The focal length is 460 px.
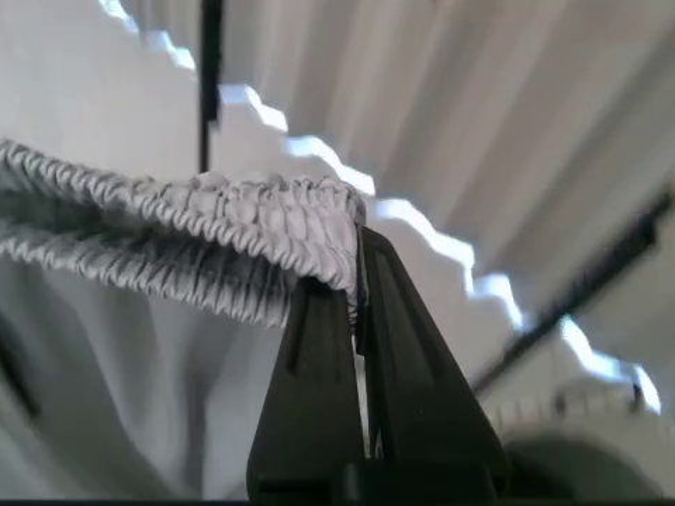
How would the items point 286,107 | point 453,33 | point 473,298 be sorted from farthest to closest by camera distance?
1. point 286,107
2. point 473,298
3. point 453,33

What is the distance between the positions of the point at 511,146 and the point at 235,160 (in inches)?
34.04

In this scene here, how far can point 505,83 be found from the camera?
1.142 m

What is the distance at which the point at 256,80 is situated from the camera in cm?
170.8

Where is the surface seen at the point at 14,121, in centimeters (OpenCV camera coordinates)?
(-105.3, -42.9, 139.4)

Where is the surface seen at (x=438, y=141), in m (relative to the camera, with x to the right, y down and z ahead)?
(0.292, -0.329, 1.351)

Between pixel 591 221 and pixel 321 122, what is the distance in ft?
2.953

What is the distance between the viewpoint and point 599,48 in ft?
3.226

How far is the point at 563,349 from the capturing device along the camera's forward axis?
1.341 m

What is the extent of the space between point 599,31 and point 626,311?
0.703 metres

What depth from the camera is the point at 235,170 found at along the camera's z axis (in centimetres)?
149.2

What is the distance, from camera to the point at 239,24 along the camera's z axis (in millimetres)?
1572

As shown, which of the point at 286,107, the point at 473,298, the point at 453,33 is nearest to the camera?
the point at 453,33

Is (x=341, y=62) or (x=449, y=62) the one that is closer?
(x=449, y=62)

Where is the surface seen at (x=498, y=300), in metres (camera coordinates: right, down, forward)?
(0.484, 0.143, 1.404)

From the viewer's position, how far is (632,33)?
937 mm

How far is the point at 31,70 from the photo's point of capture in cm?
157.5

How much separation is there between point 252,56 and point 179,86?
0.319 metres

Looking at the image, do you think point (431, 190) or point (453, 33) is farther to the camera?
point (431, 190)

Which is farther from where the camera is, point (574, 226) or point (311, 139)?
point (311, 139)

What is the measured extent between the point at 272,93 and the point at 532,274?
1.091 m

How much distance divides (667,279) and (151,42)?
1988 mm

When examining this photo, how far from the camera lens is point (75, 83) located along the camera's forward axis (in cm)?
159.1
